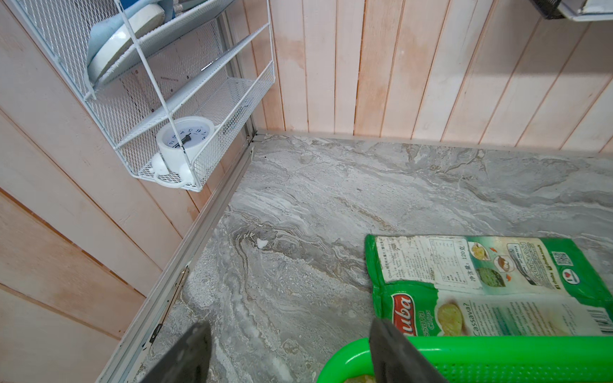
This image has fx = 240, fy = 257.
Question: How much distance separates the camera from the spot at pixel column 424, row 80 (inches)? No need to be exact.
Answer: 20 in

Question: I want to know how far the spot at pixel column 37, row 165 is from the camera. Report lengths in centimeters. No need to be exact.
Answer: 24 cm

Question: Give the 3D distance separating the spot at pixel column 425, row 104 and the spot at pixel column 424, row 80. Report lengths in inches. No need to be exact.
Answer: 2 in

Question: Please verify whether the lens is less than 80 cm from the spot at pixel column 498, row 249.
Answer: yes

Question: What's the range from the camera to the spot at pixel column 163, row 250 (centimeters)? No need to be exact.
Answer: 43 cm

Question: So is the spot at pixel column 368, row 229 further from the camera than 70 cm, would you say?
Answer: no

